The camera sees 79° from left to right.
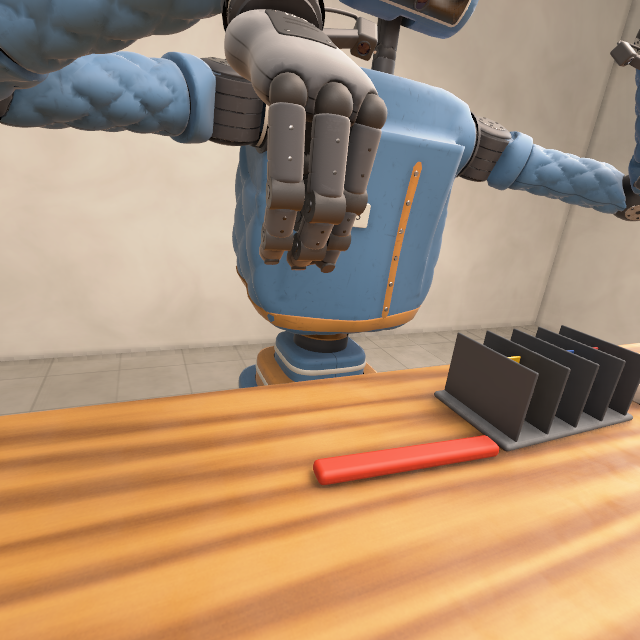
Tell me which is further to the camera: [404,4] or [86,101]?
[404,4]

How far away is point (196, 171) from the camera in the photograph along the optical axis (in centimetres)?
191.0

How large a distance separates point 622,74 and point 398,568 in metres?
3.679

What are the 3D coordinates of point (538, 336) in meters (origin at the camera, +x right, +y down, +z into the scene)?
(0.280, 0.021, 0.497)

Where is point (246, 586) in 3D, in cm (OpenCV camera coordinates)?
(-4.3, 15.5, 22.6)

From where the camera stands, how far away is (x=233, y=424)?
1.220 feet

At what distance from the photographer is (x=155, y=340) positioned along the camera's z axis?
6.923 ft

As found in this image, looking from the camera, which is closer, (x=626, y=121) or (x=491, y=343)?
(x=491, y=343)

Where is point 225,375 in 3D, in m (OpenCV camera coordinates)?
(-0.474, 0.279, 1.948)

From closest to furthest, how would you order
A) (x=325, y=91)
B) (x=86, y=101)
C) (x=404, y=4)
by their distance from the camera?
(x=325, y=91)
(x=86, y=101)
(x=404, y=4)

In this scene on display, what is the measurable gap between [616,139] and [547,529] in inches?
134.59

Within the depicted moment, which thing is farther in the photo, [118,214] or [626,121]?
[626,121]

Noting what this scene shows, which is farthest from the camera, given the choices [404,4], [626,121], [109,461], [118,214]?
[626,121]

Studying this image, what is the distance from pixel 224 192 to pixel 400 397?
180.8cm

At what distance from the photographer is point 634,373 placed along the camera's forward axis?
44.0 cm

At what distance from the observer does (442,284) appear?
2.794m

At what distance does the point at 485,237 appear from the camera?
2.806m

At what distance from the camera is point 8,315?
1.801 metres

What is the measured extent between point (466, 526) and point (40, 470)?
320 mm

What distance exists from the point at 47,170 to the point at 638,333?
3578mm

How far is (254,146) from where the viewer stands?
0.617m

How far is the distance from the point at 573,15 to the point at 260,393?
332.3cm

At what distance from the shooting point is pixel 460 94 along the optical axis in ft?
7.678
